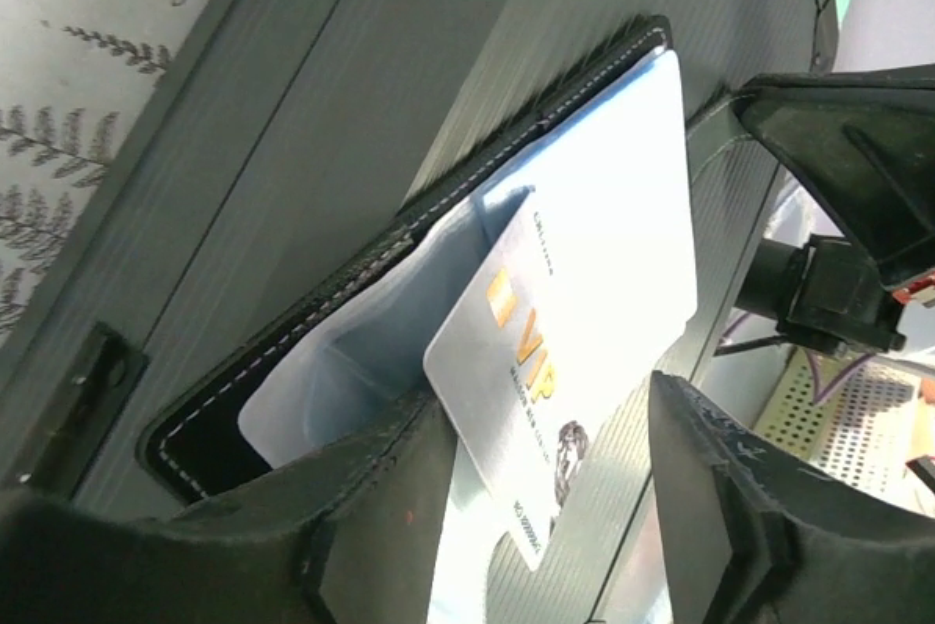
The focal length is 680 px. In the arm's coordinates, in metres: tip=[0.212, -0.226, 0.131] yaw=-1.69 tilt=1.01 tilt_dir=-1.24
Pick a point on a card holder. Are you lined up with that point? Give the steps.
Card holder: pixel (193, 452)
Where the gripper would land if lowered straight down: (517, 372)
Error right in the picture ~ -0.064 m
Error up in the picture ~ 0.011 m, after correcting for the viewing angle (in raw pixels, the point is below the landing spot)
Picture right, in the arm's axes = (cos(yaw), sin(yaw)) = (cos(-1.69), sin(-1.69)) = (-0.119, -0.993)
Picture up, in the arm's axes = (-sin(yaw), cos(yaw)) = (0.993, -0.119)
Move = error right * picture right + error up * picture up = -0.064 * (-0.119, -0.993) + 0.011 * (0.993, -0.119) = (0.019, 0.062) m
New position = tip + move = (0.212, -0.226) + (0.019, 0.062) = (0.231, -0.164) m
Length of the move = sqrt(0.019**2 + 0.062**2) = 0.065 m
Lined up (within 0.02 m)? 0.065 >= 0.02, so no
